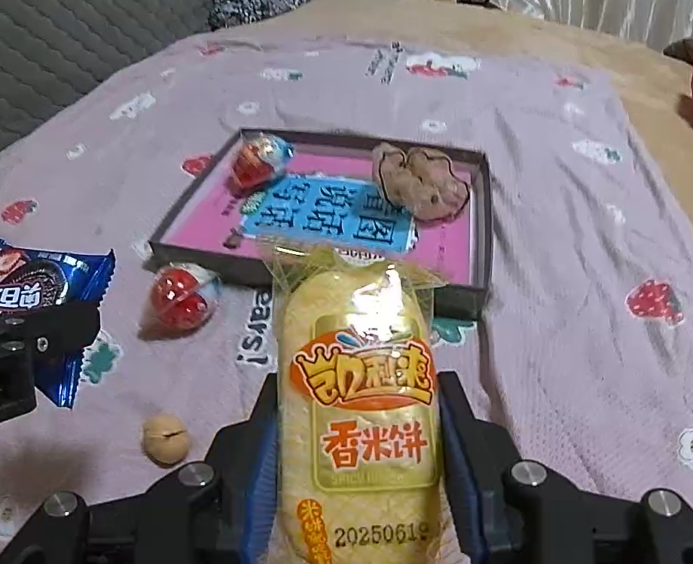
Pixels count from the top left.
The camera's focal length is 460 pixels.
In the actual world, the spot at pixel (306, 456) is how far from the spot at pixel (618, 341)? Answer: 332mm
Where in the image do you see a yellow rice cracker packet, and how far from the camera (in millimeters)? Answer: (361, 418), 99mm
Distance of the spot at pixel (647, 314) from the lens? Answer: 353mm
